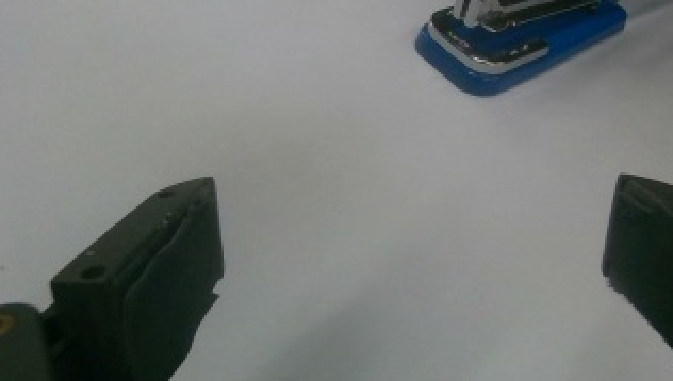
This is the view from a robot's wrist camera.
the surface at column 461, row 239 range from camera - 6.9 in
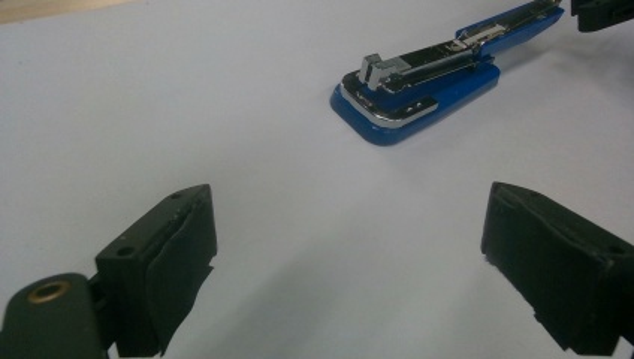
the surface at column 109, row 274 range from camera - 2.5 in
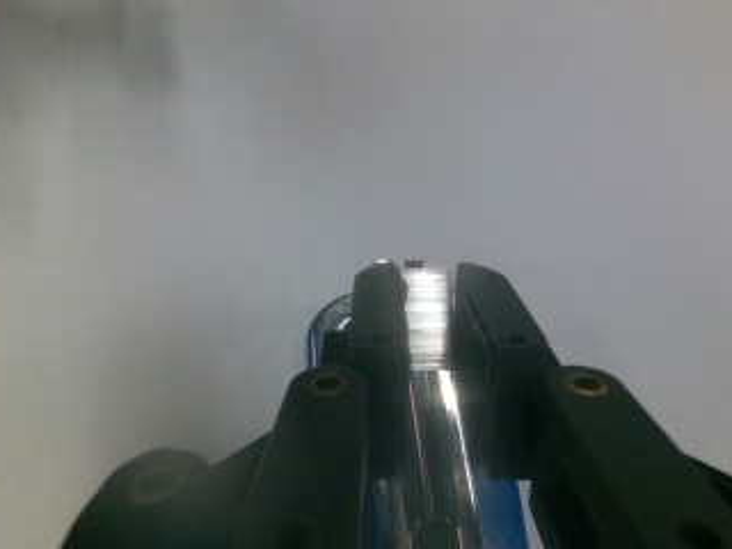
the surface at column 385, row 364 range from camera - 3.0 in
